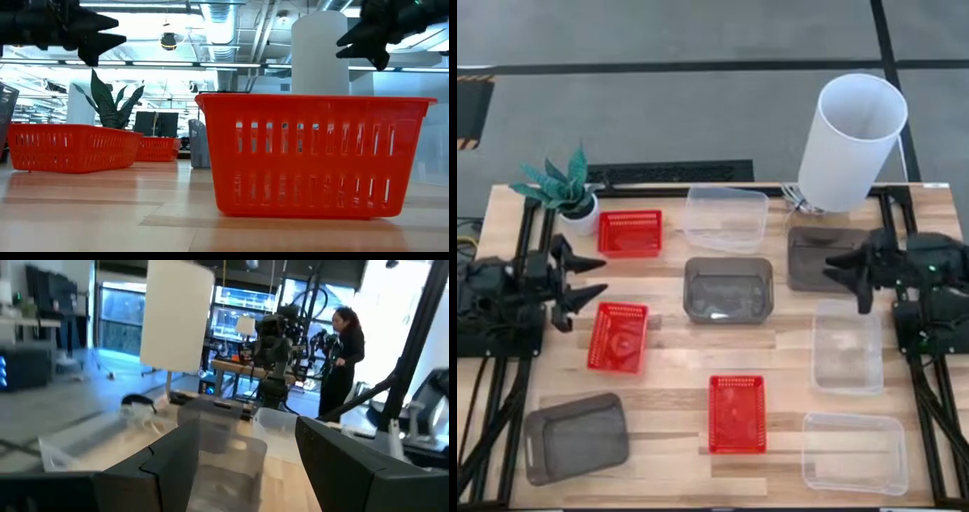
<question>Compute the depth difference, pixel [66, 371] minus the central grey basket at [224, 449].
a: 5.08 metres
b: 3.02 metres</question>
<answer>b</answer>
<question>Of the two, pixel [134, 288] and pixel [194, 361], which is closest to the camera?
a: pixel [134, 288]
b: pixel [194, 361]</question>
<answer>b</answer>
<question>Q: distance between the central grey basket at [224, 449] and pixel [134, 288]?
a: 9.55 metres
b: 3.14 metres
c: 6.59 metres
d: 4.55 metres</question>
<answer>d</answer>
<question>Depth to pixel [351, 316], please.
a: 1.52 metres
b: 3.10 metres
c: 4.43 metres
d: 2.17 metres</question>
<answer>d</answer>
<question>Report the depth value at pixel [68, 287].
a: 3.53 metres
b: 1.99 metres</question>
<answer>a</answer>
